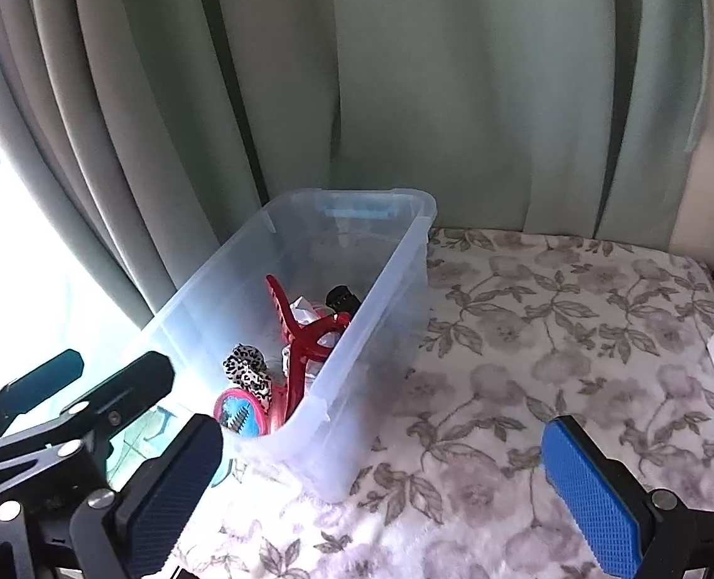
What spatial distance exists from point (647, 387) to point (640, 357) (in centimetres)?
4.1

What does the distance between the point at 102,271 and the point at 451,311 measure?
0.429 metres

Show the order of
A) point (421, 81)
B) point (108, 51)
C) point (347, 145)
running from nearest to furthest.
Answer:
1. point (108, 51)
2. point (421, 81)
3. point (347, 145)

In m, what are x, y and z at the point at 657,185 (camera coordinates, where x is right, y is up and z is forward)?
(0.401, 0.144, 0.388)

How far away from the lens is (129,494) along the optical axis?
0.220ft

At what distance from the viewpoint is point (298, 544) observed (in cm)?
29.2

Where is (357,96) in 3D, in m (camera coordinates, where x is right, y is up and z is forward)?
(-0.003, 0.246, 0.446)

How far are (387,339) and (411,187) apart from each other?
0.936 feet

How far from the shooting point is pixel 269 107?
0.466m

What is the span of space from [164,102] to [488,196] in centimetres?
44.8

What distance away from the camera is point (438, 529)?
0.286 metres

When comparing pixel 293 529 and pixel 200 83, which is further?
pixel 200 83

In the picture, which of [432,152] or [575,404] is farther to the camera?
[432,152]

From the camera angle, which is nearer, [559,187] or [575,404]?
[575,404]

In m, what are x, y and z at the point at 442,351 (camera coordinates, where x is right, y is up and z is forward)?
(0.097, -0.071, 0.427)

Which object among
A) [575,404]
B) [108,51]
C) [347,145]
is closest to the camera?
[108,51]

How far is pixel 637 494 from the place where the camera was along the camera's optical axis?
0.061 metres

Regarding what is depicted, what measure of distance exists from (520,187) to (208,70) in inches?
17.60

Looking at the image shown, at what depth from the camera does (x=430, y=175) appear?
51.2cm

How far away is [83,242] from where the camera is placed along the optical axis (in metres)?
0.351

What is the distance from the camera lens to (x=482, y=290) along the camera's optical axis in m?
0.486

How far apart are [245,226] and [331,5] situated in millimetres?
288

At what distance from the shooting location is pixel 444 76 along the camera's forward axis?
1.314ft
